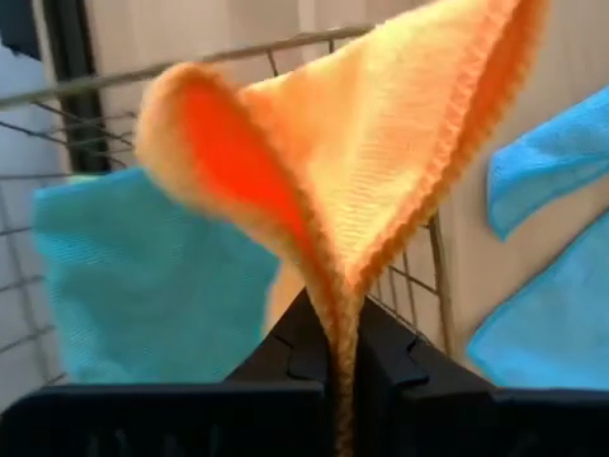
**Estimate the camera's range to pixel (577, 259).**
11.2in

**Report the depth value at the teal towel located at (142, 286).**
8.7in

**Could you estimate how far pixel (150, 23) is from the camera?**
10.9in

**Please tell me the depth of pixel (579, 400) as seen from the camera.**
1.4in

**Quick one: pixel (489, 147) or pixel (152, 263), which is farther out from the camera?**
pixel (489, 147)

**depth of pixel (56, 59)**
10.6in

**Length of the straight line joining the teal towel located at (142, 286) and pixel (56, 59)?**
6.7in

